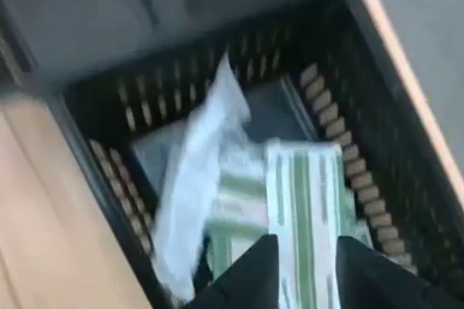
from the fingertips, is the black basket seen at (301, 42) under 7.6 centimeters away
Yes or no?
No.
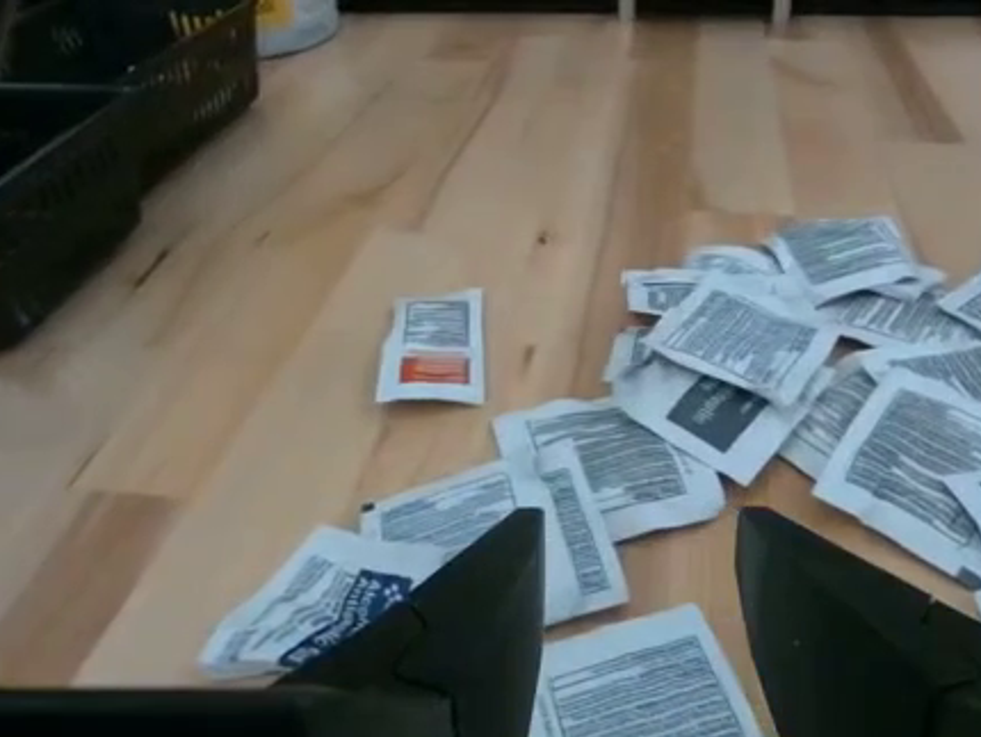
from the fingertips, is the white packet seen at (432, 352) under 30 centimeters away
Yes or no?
Yes.
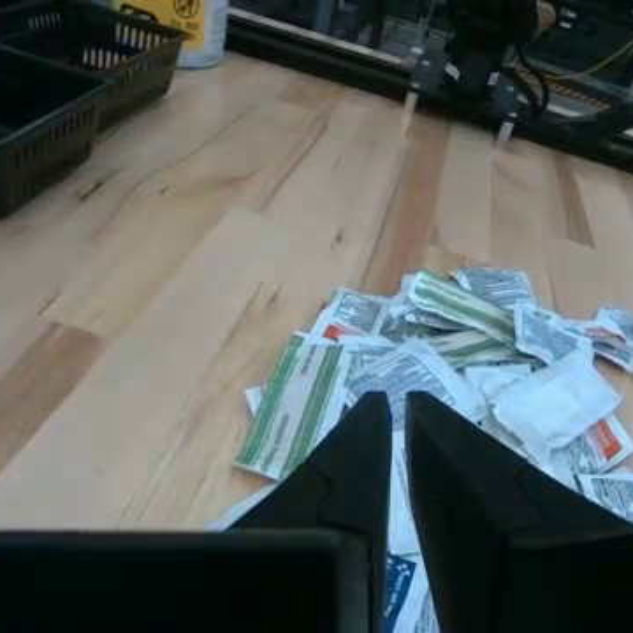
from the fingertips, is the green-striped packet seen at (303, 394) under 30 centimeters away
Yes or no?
Yes.
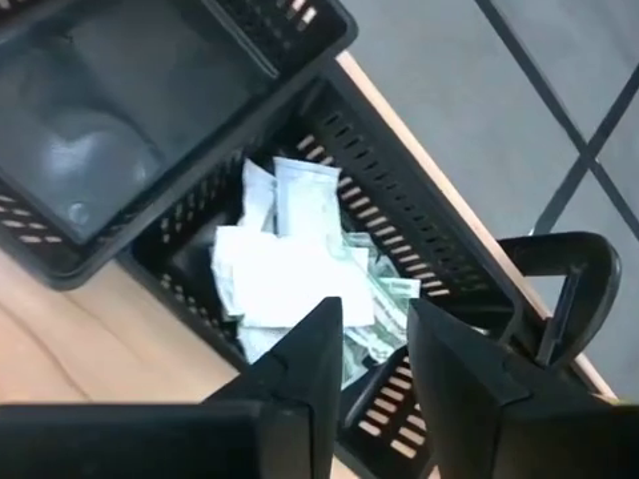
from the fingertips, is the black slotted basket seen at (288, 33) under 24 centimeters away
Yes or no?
Yes.
